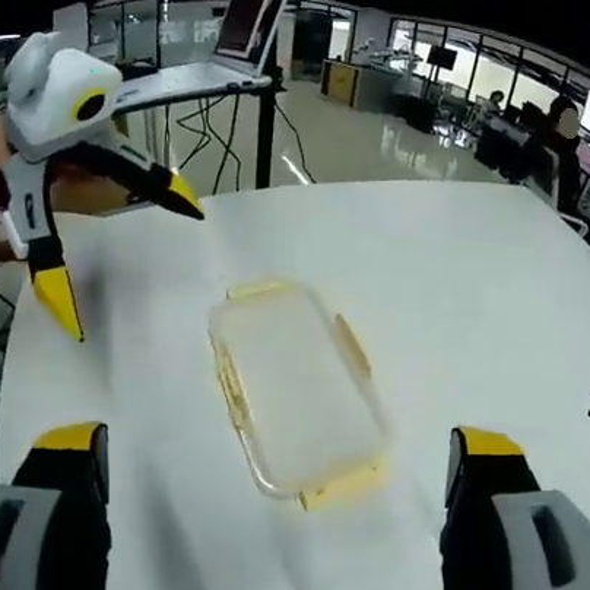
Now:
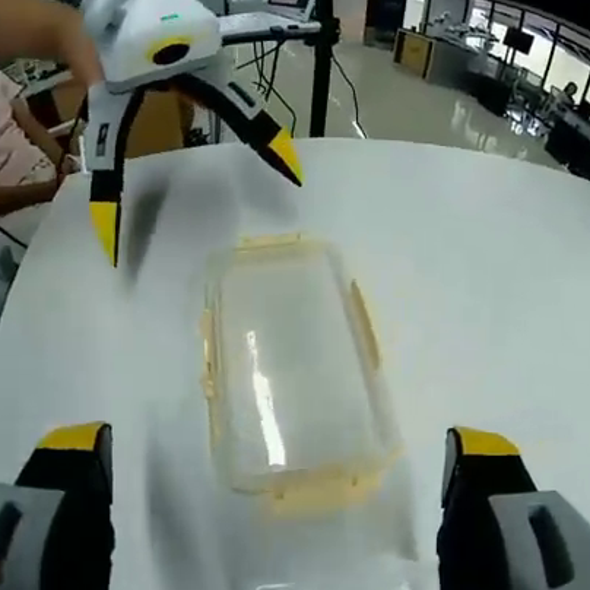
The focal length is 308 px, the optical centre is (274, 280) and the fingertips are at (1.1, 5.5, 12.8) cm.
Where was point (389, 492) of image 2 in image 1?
[394, 478]
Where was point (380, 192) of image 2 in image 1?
[338, 232]
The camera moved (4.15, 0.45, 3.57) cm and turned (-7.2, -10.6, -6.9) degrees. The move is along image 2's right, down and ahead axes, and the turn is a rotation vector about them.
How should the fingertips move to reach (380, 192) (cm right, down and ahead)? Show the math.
Same point in image 1: (338, 232)
Lens distortion: too large to triangulate
Depth by eye ≈ 31.5 cm
Right of the camera ≈ 11.6 cm
Down from the camera ≈ -9.8 cm
From the fingertips = (right, down, depth) - fingertips = (11.6, -9.8, 31.5) - (1.1, 5.5, 12.8) = (10.5, -15.3, 18.7) cm
Between the fingers? no
